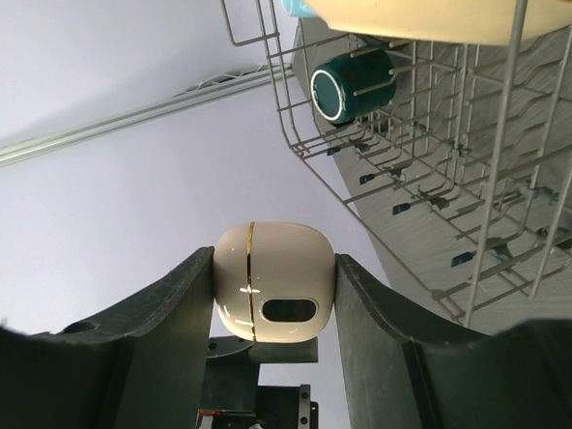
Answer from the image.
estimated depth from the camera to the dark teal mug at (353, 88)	0.482 m.
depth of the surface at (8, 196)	0.859 m.
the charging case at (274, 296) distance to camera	0.134 m.
